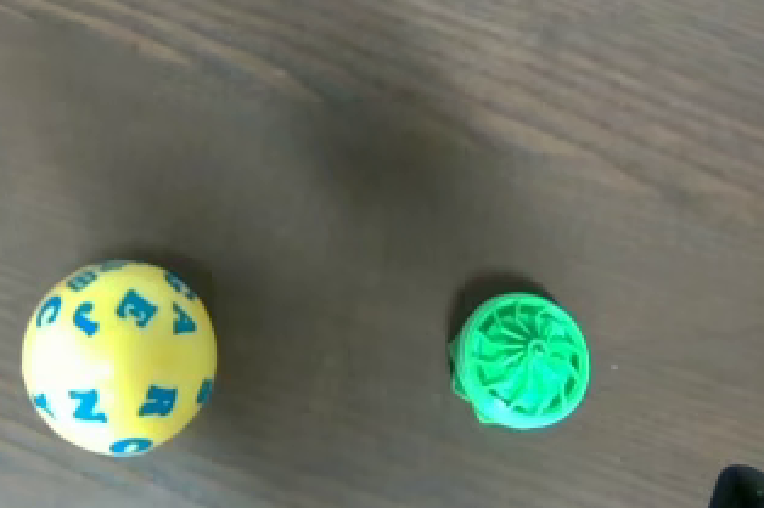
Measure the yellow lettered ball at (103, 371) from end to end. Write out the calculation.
Real size: about 6.3 cm
Edges: (49, 426), (189, 287)
Apparent size = sqrt((189 - 49)^2 + (426 - 287)^2) = 197 px
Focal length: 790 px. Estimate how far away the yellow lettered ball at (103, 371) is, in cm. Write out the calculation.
Depth = focal length * real size / apparent size = 790 * 6.3 / 197 = 25.3 cm
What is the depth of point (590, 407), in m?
0.326
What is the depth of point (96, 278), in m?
0.261
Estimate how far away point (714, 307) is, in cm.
34.7
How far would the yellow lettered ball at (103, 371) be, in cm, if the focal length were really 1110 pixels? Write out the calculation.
Depth = focal length * real size / apparent size = 1110 * 6.3 / 197 = 35.5 cm
